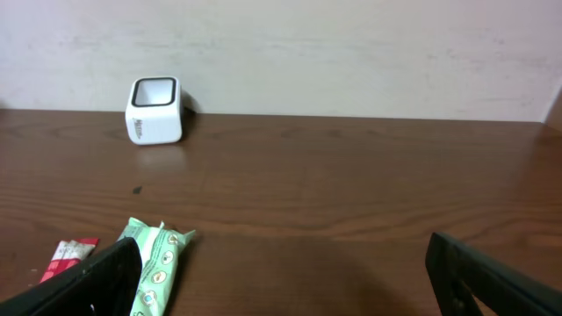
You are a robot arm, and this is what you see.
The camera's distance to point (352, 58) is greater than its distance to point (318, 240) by 0.220 meters.
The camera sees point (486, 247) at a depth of 0.305 meters.
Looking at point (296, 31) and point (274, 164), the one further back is point (296, 31).
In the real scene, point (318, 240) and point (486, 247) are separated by 0.181 meters, point to point.
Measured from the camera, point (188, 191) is 0.379 meters away.
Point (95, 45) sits 0.534 meters from the camera.
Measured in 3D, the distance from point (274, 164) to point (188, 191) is 0.133 meters.
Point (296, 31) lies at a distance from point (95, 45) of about 0.380 meters.
